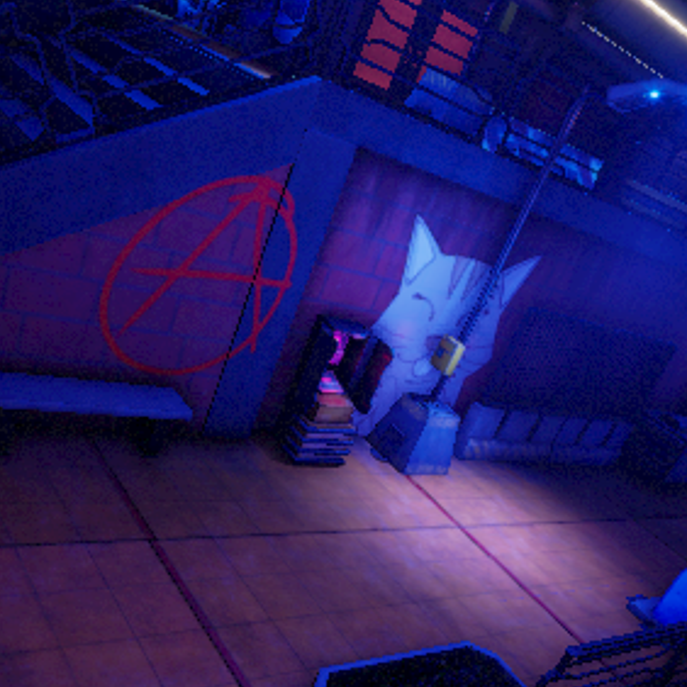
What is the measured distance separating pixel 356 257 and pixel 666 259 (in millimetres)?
6788

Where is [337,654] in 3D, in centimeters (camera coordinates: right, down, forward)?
(-6, 313, 740)

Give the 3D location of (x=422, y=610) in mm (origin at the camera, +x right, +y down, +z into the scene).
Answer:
(936, 3148, 8758)

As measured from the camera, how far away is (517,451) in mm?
14694

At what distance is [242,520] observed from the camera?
9107mm

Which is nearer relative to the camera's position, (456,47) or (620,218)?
(620,218)

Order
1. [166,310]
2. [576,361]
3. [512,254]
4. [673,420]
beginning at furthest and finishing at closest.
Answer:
[673,420]
[576,361]
[512,254]
[166,310]

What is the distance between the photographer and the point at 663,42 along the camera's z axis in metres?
20.3

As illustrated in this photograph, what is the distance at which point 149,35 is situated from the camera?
13.1m

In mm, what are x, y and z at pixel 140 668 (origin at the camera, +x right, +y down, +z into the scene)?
(-1748, 2777, 6209)

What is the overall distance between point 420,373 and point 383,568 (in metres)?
4.50

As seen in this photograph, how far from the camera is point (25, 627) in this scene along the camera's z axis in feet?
20.2

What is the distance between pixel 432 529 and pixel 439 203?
460 centimetres

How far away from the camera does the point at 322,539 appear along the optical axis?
9.40 meters

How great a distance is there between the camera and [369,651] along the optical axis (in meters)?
7.63

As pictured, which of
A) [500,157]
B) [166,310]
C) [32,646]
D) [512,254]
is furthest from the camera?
[512,254]

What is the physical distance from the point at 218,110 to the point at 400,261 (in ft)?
12.4

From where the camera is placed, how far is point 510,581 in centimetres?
1028

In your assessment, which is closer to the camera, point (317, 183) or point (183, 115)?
point (183, 115)

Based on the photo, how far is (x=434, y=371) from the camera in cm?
1333

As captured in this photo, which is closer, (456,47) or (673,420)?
(673,420)

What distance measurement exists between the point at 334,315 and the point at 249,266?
1873mm

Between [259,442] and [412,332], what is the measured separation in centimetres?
308
